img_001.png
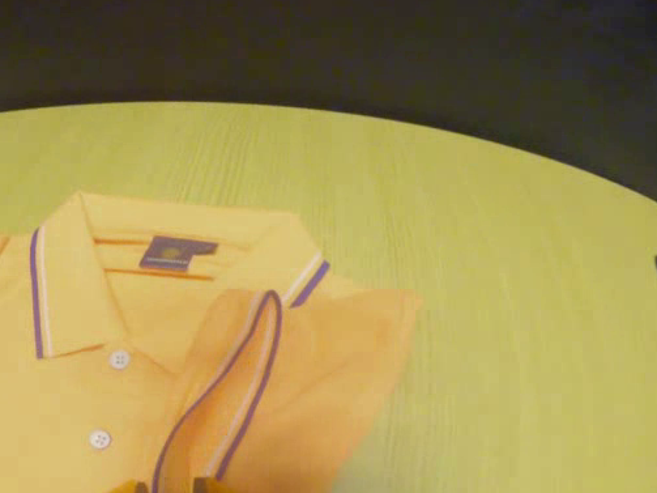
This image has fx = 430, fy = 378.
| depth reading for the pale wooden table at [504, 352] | 21.6 cm |
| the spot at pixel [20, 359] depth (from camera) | 15.2 cm |
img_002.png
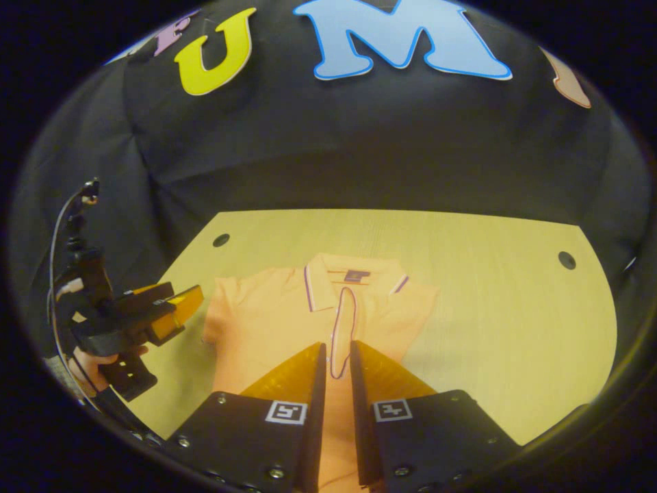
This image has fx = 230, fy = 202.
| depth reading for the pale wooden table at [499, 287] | 27.0 cm |
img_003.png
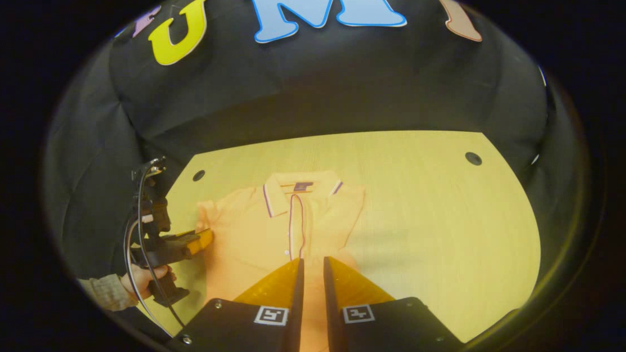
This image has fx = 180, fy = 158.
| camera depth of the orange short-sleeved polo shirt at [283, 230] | 31.2 cm |
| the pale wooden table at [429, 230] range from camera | 24.8 cm |
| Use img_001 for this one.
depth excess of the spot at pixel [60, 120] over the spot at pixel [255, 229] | 10.5 cm |
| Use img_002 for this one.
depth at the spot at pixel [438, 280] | 31.6 cm |
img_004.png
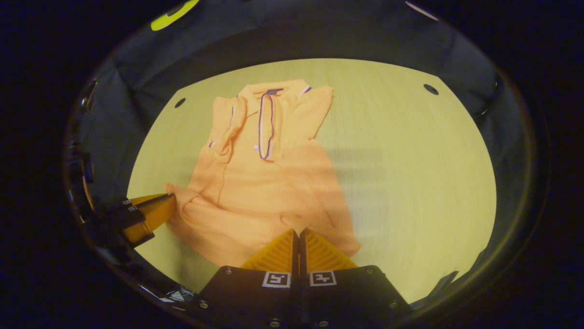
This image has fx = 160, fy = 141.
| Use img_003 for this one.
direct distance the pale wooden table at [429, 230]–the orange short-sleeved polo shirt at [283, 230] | 26.5 cm |
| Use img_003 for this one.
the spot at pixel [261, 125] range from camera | 54.0 cm |
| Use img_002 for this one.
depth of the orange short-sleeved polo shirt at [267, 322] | 31.6 cm |
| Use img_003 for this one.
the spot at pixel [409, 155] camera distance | 40.3 cm |
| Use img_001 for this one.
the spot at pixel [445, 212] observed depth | 30.0 cm |
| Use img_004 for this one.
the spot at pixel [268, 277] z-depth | 6.2 cm |
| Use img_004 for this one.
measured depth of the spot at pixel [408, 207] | 16.6 cm |
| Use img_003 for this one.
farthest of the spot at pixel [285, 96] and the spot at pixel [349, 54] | The spot at pixel [285, 96] |
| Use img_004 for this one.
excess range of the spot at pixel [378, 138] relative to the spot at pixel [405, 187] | 4.5 cm |
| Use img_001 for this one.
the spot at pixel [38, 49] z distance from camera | 30.8 cm |
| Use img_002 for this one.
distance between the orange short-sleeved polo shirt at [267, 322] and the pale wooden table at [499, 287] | 38.1 cm |
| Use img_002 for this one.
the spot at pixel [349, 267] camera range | 37.3 cm |
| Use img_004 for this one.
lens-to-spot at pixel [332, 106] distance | 27.4 cm |
